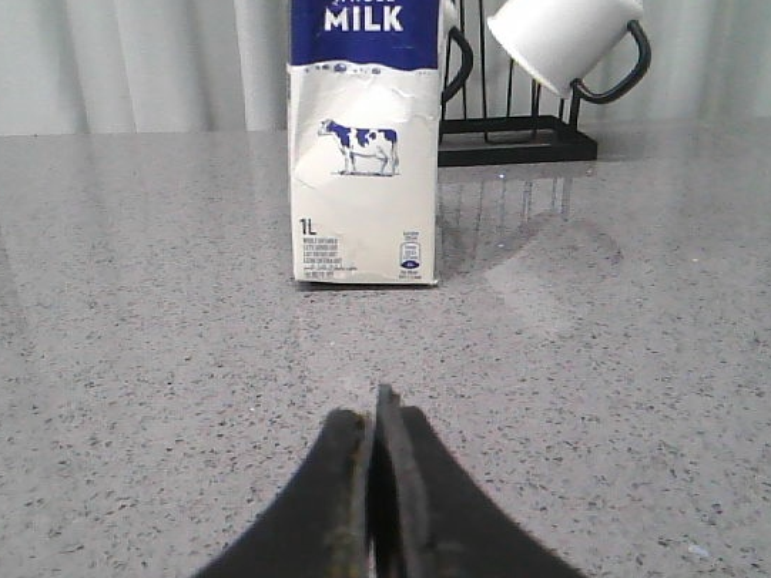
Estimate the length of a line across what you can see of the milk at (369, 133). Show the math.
Actual size ≈ 7.0 cm
Opposite edges: (290, 132), (436, 135)
Size in pixels = √((436 - 290)² + (135 - 132)²) = 146 px
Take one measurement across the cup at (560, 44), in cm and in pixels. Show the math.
Actual size ≈ 10.9 cm
Opposite edges: (500, 44), (649, 44)
Size in pixels = 649 - 500 = 149 px
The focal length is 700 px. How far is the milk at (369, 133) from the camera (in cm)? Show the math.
Depth = focal length · actual size / size in pixels = 700 · 7.0 / 146 = 33.6 cm
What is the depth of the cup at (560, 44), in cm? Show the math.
Depth = focal length · actual size / size in pixels = 700 · 10.9 / 149 = 51.2 cm
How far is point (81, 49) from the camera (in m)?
0.75
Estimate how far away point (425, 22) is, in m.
0.31
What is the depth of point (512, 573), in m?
0.07
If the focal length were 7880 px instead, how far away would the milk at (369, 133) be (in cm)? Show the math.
Depth = focal length · actual size / size in pixels = 7880 · 7.0 / 146 = 377.8 cm
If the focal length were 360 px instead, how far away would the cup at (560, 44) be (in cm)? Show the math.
Depth = focal length · actual size / size in pixels = 360 · 10.9 / 149 = 26.3 cm
